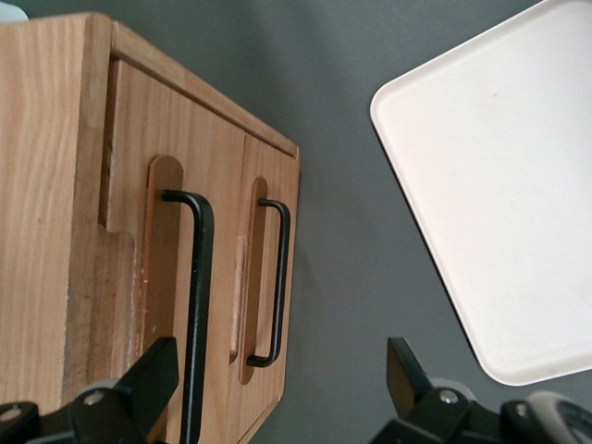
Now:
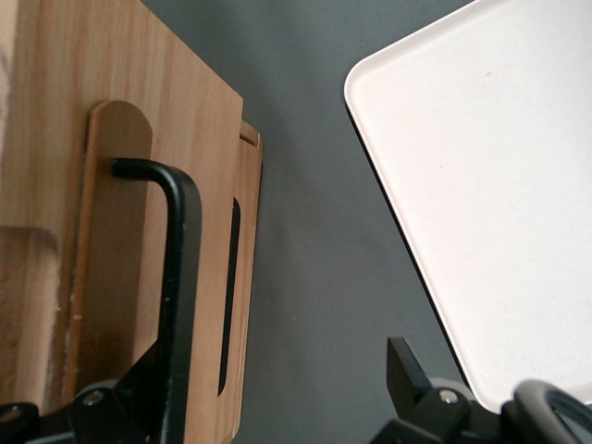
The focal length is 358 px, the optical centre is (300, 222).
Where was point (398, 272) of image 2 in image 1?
[416, 263]
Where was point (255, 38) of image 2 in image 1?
[293, 63]
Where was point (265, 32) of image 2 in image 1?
[301, 58]
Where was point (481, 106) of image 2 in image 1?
[489, 122]
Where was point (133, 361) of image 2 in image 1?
moved
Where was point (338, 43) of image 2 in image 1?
[364, 68]
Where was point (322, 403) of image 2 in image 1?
[352, 373]
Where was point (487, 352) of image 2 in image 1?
[492, 330]
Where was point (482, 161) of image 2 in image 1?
[489, 169]
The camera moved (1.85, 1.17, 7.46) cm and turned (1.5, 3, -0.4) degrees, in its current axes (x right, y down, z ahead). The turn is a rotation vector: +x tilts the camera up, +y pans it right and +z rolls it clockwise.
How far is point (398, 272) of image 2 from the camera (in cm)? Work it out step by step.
In image 1: (416, 263)
Lens distortion: small
Corrected for the turn = (416, 263) rotated by (-1.5, -3, 0.4) degrees = (396, 273)
Parallax in x = 396 - 398 = -2 px, too small to triangulate
Depth: about 37.0 cm
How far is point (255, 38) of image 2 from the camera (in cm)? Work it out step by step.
In image 1: (293, 63)
Lens distortion: small
Corrected for the turn = (293, 63) rotated by (-1.5, -3, 0.4) degrees = (275, 74)
Parallax in y = 74 - 38 = 36 px
Pixels from centre = 74 - 222 = -148 px
Depth = (focal length * move down - pixels from centre * move ahead) / parallax = (358 * 1.17 - (-148) * 7.46) / 36 = (418.86 - (-1104.08)) / 36 = 1522.94 / 36 = 42.3 cm
